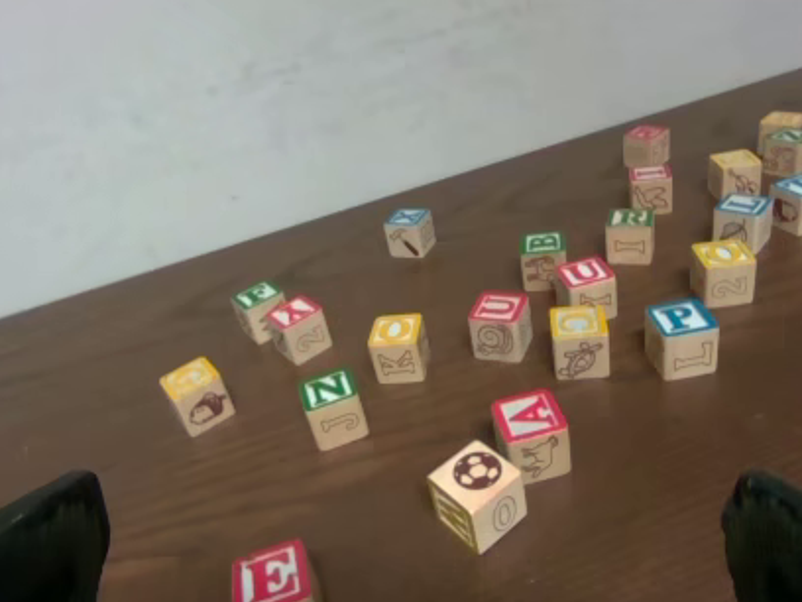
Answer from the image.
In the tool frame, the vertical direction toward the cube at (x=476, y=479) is down.
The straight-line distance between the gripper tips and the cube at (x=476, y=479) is 0.191m.
